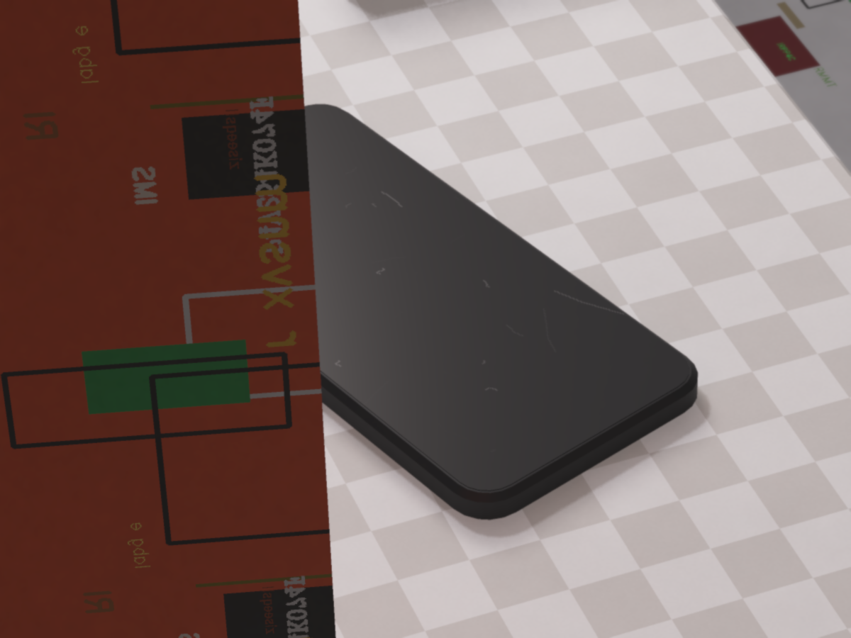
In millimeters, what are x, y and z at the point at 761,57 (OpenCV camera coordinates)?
(236, -184, 2395)

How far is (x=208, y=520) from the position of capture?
44.4 cm

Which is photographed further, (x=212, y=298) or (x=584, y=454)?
(x=584, y=454)

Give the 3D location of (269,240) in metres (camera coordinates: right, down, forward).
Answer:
(-0.019, -0.010, 0.415)

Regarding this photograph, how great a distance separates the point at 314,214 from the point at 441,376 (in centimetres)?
6.7

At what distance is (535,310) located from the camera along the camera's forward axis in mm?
781

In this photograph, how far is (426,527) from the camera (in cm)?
73.8

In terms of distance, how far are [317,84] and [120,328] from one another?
446 millimetres

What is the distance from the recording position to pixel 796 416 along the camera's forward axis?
76.3cm

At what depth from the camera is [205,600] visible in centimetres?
45.4

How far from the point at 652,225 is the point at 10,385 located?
40.5 centimetres

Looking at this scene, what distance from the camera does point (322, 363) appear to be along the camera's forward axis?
2.521 ft

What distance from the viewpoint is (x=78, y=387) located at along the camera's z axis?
428 mm

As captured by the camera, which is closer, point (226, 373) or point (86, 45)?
point (86, 45)

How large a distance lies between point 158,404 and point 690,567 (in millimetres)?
312

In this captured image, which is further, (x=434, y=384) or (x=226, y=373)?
(x=434, y=384)

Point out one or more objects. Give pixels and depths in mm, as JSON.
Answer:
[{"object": "phone", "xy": [467, 334], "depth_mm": 775}]

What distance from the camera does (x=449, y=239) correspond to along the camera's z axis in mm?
801
